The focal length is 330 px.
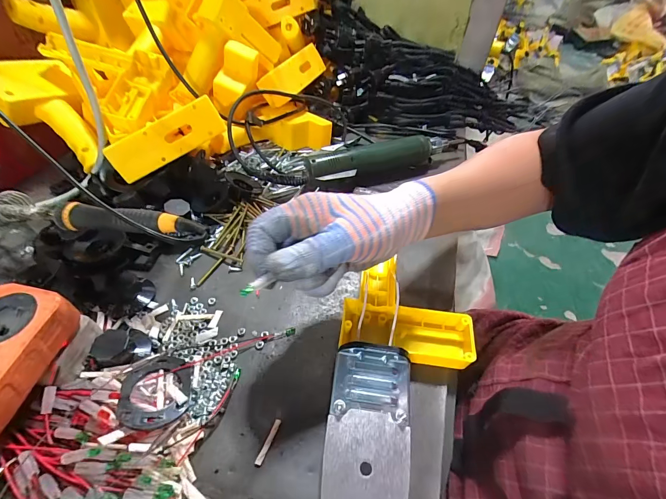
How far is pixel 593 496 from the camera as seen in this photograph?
208 millimetres

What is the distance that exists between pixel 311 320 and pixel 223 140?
258mm

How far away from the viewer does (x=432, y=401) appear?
0.915 feet

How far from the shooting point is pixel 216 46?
18.12 inches

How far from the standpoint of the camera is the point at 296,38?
1.795 ft

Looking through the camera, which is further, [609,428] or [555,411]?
[555,411]

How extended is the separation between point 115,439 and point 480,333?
0.420m

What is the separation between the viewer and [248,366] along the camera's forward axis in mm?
287

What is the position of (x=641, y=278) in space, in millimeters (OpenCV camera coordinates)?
(199, 19, 212)

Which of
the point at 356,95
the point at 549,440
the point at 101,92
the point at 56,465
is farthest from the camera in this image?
the point at 356,95

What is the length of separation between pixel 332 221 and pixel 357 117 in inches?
16.19

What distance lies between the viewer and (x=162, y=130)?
1.189 ft

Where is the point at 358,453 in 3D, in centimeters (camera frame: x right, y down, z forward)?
(1.8, 14.1, 22.8)

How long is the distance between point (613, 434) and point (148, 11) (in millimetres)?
681

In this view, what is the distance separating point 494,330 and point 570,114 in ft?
0.937

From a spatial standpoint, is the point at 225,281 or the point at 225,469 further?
the point at 225,281

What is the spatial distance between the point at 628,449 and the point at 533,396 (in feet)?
0.381

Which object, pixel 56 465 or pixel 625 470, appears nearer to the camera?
pixel 625 470

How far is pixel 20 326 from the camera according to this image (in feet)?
0.771

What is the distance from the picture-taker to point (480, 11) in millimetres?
616

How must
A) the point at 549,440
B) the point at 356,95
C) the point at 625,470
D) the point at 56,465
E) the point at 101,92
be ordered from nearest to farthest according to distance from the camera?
the point at 625,470, the point at 56,465, the point at 549,440, the point at 101,92, the point at 356,95

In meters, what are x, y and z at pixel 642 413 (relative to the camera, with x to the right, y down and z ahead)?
(0.176, 0.093, 0.187)

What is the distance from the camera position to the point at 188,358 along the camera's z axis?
286mm
